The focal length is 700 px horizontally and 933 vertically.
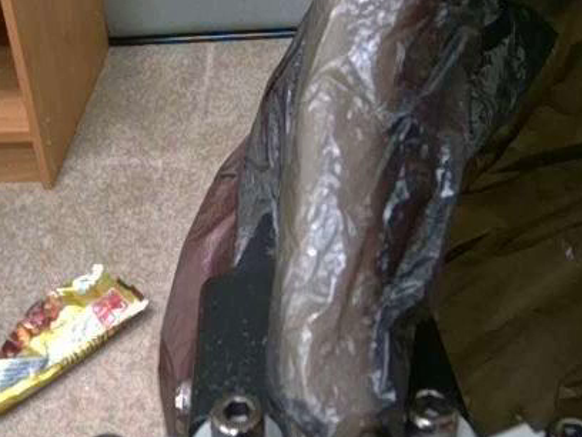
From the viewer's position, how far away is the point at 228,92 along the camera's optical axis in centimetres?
95.3

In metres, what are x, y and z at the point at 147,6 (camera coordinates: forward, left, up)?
(0.983, 0.204, 0.227)

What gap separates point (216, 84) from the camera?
963mm

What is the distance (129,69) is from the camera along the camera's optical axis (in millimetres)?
992

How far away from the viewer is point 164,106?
0.937 meters

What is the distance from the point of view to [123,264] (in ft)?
2.485

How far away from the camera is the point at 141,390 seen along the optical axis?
2.160ft

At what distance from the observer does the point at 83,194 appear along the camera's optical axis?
82.7 centimetres

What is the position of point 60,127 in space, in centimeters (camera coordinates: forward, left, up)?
(86.8, 29.1, 8.6)

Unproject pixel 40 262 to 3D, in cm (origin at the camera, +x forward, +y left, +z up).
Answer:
(75.7, 27.5, -3.6)

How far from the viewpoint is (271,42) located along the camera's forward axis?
100.8cm

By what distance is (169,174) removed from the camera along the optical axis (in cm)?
85.0
